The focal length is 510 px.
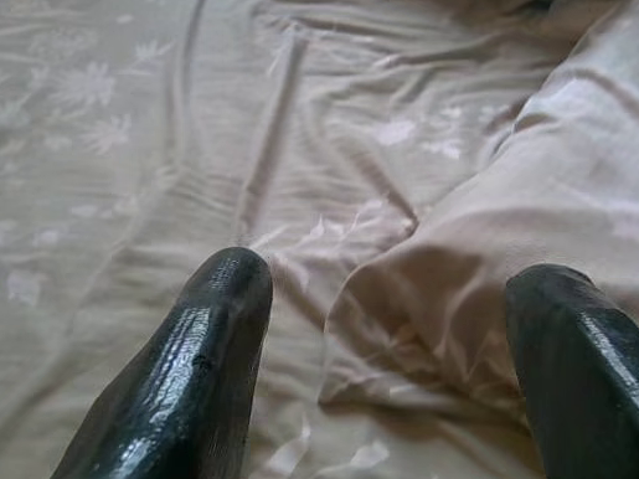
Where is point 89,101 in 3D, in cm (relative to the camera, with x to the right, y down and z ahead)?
(-27.7, -16.7, 61.9)

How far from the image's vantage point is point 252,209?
1.639 feet

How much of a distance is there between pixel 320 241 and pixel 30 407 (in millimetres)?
264

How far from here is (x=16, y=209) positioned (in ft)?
1.651

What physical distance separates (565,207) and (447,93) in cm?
32.5

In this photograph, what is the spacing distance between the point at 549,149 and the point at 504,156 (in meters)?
0.040

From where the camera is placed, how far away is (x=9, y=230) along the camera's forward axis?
485mm

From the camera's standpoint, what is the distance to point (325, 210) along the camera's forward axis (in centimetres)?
49.9

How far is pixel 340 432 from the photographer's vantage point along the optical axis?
1.155ft

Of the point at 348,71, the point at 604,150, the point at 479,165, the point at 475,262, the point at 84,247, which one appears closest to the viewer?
the point at 475,262

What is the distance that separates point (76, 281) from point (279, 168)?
0.743ft

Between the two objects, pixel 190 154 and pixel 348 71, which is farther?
pixel 348 71

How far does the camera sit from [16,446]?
35.4cm

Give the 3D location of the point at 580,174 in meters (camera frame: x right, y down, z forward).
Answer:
(0.209, -0.053, 0.387)

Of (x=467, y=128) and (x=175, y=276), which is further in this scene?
(x=467, y=128)

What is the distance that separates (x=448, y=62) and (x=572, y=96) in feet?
0.784

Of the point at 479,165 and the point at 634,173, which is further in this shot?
the point at 479,165

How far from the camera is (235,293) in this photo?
0.081 m

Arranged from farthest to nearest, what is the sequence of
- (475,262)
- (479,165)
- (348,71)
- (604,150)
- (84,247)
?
(348,71) → (479,165) → (84,247) → (604,150) → (475,262)

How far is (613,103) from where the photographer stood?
456 millimetres

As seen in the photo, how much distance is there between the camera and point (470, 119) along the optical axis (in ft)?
1.977

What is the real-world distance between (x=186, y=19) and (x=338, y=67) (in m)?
0.248

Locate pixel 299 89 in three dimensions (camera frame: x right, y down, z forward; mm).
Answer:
(-25, -189, 638)
